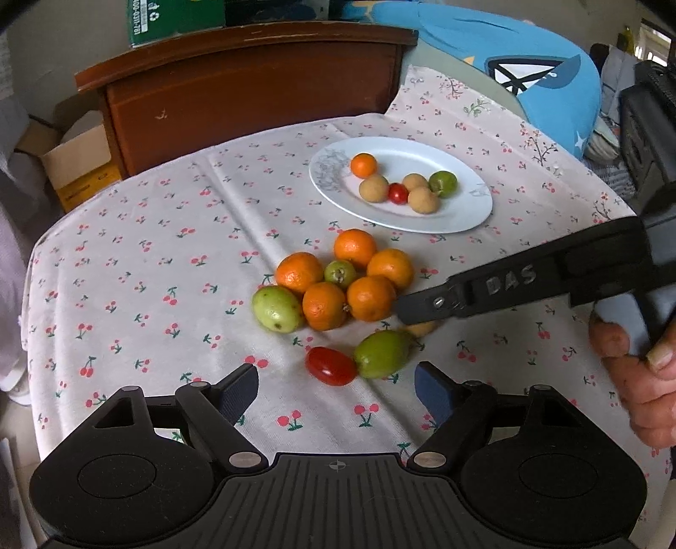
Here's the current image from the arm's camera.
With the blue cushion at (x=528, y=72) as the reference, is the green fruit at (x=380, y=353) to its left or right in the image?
Left.
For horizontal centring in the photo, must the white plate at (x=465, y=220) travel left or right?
Left.
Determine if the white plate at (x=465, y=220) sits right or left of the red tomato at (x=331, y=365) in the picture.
Right.
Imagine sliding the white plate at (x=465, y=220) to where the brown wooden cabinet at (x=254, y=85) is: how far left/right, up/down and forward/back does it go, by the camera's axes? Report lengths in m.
Left: 0.236 meters, up: 0.203 meters and forward: 0.055 meters.
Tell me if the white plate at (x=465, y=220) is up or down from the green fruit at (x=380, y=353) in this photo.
Up.
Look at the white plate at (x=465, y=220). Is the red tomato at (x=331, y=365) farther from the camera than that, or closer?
Closer.
